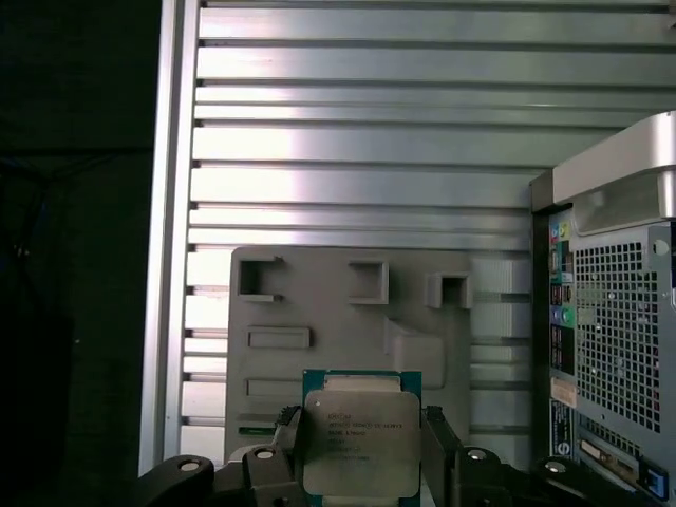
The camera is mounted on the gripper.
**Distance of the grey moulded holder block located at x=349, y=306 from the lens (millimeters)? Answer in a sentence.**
In this image, the depth of the grey moulded holder block located at x=349, y=306 is roughly 377 millimeters.

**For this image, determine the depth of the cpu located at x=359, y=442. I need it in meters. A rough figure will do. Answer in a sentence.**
The estimated depth of the cpu located at x=359, y=442 from the camera is 0.15 meters.

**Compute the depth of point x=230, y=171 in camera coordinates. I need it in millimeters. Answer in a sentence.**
The distance from the camera to point x=230, y=171 is 395 millimeters.

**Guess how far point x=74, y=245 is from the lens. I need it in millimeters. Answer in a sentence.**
From the viewpoint of this photo, point x=74, y=245 is 1223 millimeters away.

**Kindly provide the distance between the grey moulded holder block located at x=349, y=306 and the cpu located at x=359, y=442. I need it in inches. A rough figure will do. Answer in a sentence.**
A straight line from the grey moulded holder block located at x=349, y=306 to the cpu located at x=359, y=442 would be 9 inches long.

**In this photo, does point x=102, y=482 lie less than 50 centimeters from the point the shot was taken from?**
No

